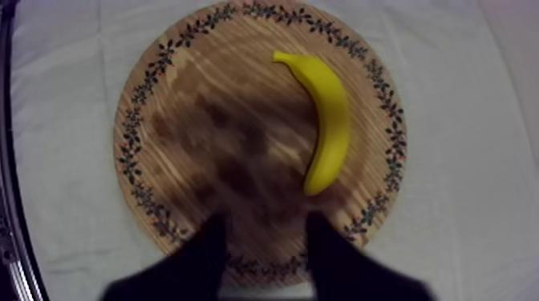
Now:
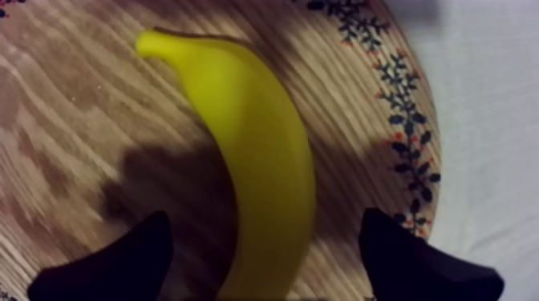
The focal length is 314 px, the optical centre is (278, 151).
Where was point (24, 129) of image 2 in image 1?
[201, 93]
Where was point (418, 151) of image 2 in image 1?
[389, 100]
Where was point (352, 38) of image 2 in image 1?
[353, 56]
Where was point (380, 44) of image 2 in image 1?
[364, 57]
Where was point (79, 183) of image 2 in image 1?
[234, 119]
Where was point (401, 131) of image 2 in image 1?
[379, 91]
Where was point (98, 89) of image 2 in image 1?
[249, 76]
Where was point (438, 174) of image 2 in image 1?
[401, 109]
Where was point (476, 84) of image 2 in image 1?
[411, 73]
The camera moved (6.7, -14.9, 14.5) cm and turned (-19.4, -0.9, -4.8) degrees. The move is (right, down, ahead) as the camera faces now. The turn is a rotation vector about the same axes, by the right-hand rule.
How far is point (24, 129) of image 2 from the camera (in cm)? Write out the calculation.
Same point in image 1: (201, 93)
Lens distortion: too large to triangulate
Depth ~ 12.0 cm
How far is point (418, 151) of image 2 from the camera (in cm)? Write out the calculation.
Same point in image 1: (389, 100)
Lens distortion: too large to triangulate
Depth ~ 13.8 cm
